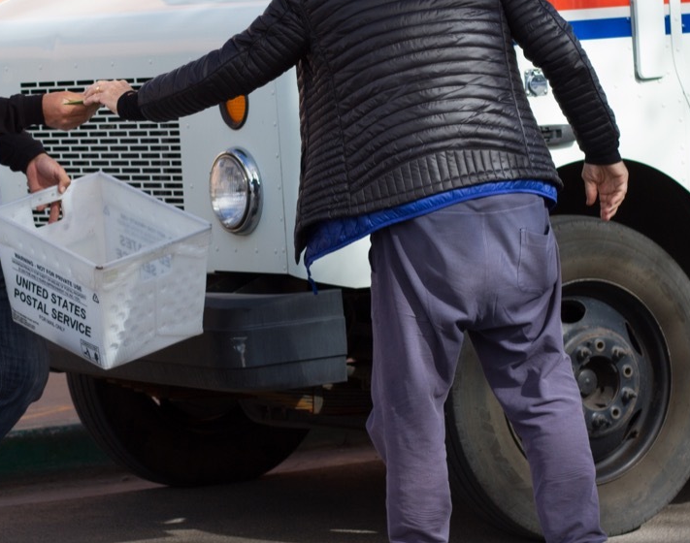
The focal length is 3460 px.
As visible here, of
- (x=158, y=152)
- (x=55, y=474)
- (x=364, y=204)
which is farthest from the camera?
(x=55, y=474)

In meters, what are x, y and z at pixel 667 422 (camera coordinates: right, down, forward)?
(0.93, 0.44, 10.02)

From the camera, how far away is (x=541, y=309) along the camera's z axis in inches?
323

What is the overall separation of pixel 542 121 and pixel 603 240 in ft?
1.73

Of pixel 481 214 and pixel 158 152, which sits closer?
pixel 481 214

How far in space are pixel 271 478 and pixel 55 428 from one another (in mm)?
911

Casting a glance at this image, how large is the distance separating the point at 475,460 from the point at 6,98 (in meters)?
1.61

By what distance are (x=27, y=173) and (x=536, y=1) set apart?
5.46 ft

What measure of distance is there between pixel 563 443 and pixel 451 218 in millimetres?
621

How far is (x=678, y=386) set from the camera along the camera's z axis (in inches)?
395

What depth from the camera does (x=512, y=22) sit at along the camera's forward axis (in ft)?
26.9

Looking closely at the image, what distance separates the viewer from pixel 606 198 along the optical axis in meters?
8.58

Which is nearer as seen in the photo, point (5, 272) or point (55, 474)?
point (5, 272)

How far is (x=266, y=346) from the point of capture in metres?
8.72

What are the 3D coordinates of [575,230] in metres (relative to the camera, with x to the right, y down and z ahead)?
(0.64, -0.11, 9.64)

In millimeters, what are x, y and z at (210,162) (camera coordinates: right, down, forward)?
(-363, -294, 9306)

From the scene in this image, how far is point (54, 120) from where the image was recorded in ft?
28.4

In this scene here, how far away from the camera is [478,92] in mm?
8027

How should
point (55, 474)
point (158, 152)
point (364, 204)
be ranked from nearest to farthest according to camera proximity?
1. point (364, 204)
2. point (158, 152)
3. point (55, 474)

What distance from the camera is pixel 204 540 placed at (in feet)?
34.8

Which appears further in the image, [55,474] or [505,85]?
[55,474]

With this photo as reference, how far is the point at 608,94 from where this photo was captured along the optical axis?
953 cm

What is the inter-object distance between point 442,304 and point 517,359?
31 centimetres
